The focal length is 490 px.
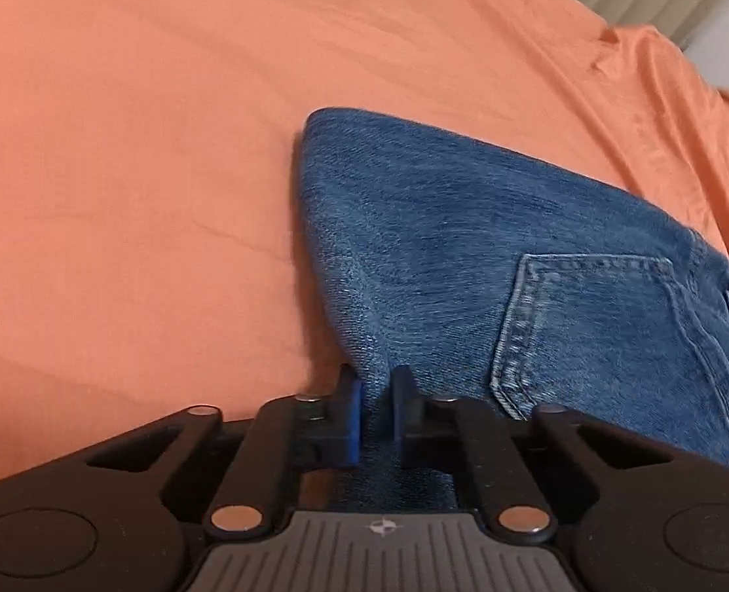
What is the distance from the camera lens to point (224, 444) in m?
0.090

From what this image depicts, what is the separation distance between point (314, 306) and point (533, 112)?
0.268 m

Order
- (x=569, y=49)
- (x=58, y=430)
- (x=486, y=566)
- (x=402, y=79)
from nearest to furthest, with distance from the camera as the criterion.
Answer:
(x=486, y=566) < (x=58, y=430) < (x=402, y=79) < (x=569, y=49)

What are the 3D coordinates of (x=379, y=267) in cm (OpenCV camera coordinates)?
(0.5, -0.9, 16.0)

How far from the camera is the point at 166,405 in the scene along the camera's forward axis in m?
0.124

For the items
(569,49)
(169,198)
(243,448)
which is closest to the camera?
(243,448)

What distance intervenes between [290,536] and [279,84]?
213 mm

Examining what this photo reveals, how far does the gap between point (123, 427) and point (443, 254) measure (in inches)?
4.71

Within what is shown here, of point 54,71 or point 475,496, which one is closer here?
point 475,496

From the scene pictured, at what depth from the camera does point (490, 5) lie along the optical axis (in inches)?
17.71

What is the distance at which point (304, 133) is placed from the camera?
0.188m

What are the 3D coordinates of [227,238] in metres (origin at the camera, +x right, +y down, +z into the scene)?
(-0.047, -0.019, 0.161)

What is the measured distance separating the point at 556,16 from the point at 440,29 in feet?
1.208

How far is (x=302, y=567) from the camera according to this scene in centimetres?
5.3

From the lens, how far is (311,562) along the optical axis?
2.14 inches

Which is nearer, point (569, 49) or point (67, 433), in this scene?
point (67, 433)

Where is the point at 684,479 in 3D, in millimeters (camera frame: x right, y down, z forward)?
(50, 31, 61)

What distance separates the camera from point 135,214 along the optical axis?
149 millimetres

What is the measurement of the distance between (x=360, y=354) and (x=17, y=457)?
0.100 meters

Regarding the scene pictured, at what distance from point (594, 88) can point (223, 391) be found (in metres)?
0.503

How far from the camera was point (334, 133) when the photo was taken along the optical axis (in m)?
0.185

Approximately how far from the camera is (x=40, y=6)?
0.179m
